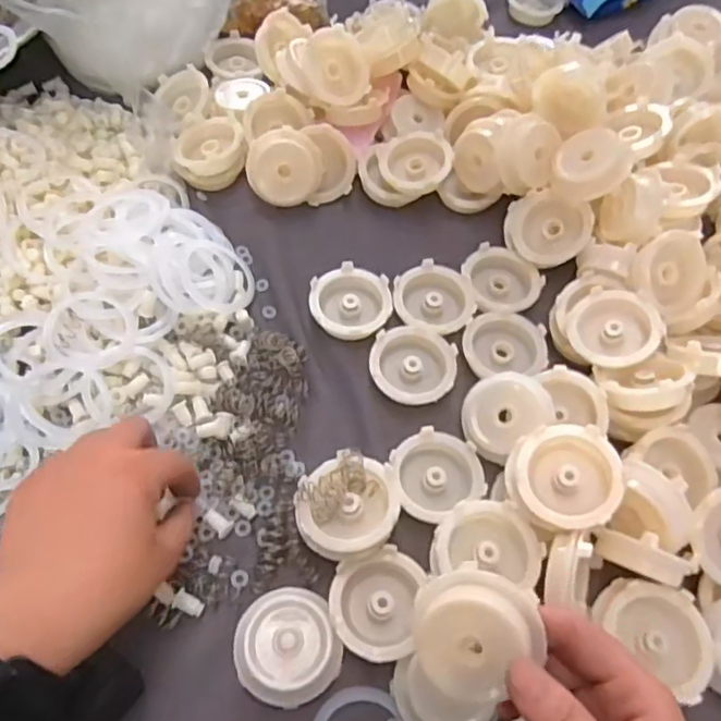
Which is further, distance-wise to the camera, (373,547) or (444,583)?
(373,547)

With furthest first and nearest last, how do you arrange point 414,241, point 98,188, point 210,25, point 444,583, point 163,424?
point 210,25
point 414,241
point 98,188
point 163,424
point 444,583

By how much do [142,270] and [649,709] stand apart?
0.35 metres

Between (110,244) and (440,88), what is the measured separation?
28.1 centimetres

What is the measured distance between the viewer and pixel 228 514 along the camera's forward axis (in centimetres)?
37.5

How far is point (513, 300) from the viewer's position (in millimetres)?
461

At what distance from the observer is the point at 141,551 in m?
0.28

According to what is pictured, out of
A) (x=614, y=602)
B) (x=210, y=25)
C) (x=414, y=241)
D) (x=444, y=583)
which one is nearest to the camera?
(x=444, y=583)

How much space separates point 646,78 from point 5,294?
18.49 inches

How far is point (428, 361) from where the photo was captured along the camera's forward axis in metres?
0.43

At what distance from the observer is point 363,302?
45.1 centimetres

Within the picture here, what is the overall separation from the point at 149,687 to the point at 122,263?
10.09 inches

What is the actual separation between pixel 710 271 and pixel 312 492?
0.953 feet

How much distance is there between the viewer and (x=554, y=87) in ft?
1.54

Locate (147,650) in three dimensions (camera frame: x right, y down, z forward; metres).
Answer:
(-0.107, 0.146, 0.330)

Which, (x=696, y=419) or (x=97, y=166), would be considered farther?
(x=97, y=166)

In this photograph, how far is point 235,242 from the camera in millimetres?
475

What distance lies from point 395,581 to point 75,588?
0.17 meters

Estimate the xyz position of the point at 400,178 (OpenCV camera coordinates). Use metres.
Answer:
(0.030, -0.138, 0.494)

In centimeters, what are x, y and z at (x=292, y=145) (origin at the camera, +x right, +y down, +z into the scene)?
(-4.9, -15.4, 46.8)

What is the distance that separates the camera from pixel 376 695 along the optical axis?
33.1 centimetres

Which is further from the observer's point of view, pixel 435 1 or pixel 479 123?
pixel 435 1

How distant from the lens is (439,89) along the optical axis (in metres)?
0.51
